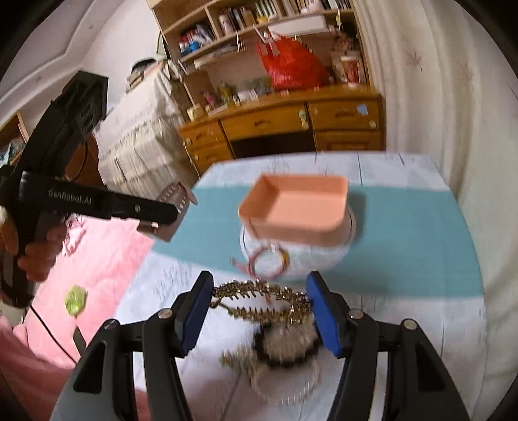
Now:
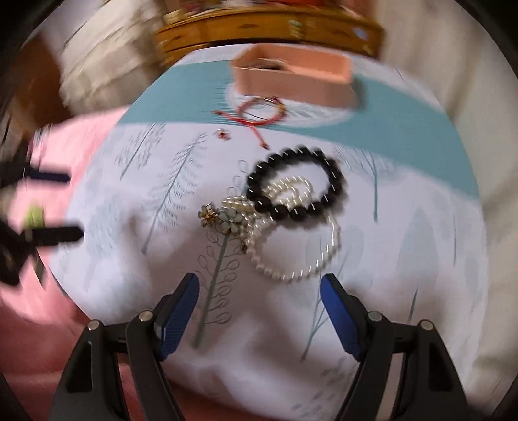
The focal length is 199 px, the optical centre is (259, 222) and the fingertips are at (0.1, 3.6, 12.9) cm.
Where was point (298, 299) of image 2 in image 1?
[286, 416]
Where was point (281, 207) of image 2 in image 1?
[274, 360]
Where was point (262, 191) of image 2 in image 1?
[263, 347]
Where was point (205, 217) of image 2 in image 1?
[223, 359]
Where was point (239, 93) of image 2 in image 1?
[250, 236]
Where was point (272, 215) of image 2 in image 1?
[269, 364]
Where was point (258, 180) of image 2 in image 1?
[261, 339]
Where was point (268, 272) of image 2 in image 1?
[266, 397]
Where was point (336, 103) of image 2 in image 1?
[333, 242]
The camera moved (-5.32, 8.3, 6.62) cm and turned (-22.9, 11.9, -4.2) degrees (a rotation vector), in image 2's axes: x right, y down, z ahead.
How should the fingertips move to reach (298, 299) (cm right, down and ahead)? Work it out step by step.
Same point in image 1: (286, 416)
Lens distortion: too large to triangulate
Estimated depth ≈ 14.9 cm
Right of the camera ≈ 3.1 cm
Down from the camera ≈ 6.1 cm
Offset = (right, down, depth) - fingertips = (3.1, 6.1, 14.9) - (0.1, 3.6, 12.9) = (3.0, 2.5, 2.0) cm
Between the fingers? no
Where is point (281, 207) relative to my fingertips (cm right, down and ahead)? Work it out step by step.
Same point in image 1: (274, 360)
Lens distortion: too large to triangulate
Estimated depth ≈ 16.3 cm
Right of the camera = (x - centre x) × depth / focal length = (281 - 259) × 16.3 / 199 = 1.8 cm
Down from the camera = (y - centre y) × depth / focal length = (207 - 222) × 16.3 / 199 = -1.2 cm
Offset = (right, down, depth) - fingertips = (1.8, -1.2, 16.3) - (0.1, 3.6, 12.9) = (1.7, -4.8, 3.4) cm
Between the fingers? no
